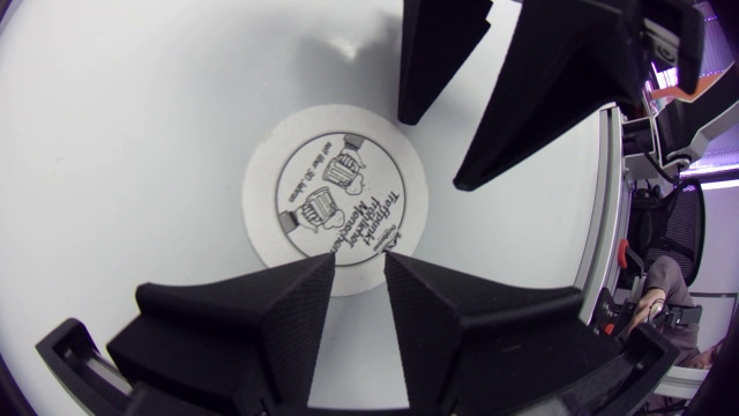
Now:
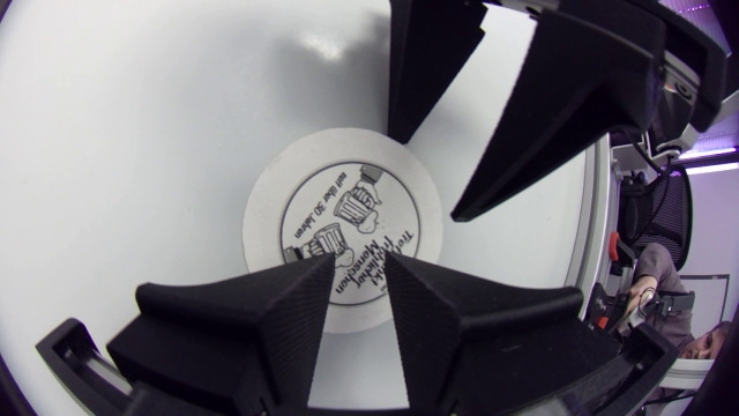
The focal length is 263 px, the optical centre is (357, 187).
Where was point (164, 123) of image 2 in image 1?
[187, 107]
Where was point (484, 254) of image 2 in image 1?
[490, 250]
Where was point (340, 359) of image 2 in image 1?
[340, 344]
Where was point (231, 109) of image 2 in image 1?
[250, 97]
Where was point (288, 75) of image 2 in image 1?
[304, 69]
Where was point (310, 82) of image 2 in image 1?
[325, 76]
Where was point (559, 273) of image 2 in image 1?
[567, 277]
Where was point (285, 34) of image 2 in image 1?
[303, 31]
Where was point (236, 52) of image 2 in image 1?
[256, 46]
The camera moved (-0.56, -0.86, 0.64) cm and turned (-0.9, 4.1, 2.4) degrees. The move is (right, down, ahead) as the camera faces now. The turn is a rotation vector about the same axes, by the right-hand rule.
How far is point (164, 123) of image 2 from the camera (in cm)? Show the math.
In image 1: (187, 107)
Lens distortion: too large to triangulate
Depth by eye ≈ 9.8 cm
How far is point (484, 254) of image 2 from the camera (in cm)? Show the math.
In image 1: (490, 250)
Lens distortion: too large to triangulate
Depth by eye ≈ 16.1 cm
